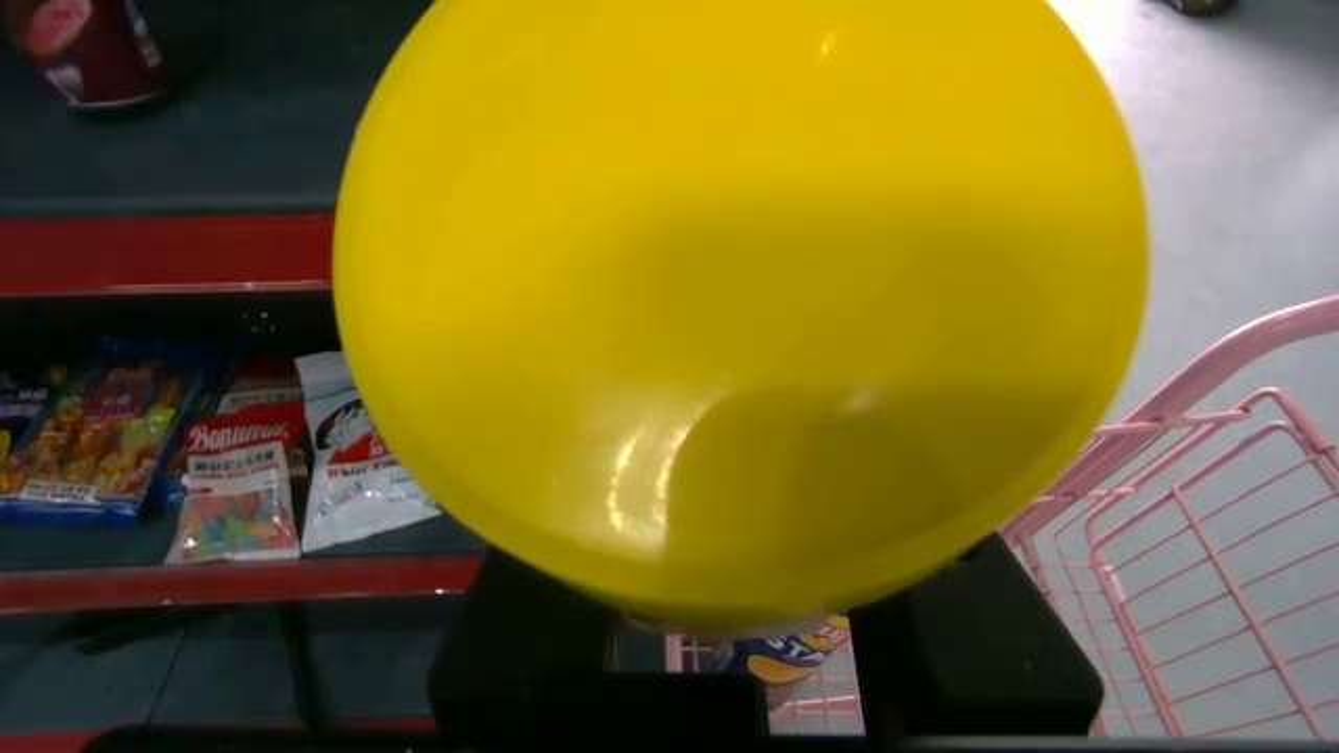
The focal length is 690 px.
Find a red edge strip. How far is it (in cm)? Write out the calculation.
Position in the image: (118, 254)
Edge pixels: (165, 219), (167, 292)
Size in pixels = √((167 - 165)² + (292 - 219)²) = 73 px
Actual size ≈ 3.9 cm
Distance = focal length × actual size / size in pixels = 690 × 3.9 / 73 = 36.9 cm
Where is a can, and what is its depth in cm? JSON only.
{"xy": [86, 40], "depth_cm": 38.4}
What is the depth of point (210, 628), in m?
1.044
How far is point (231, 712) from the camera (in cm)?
97.0
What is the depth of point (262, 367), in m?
0.812
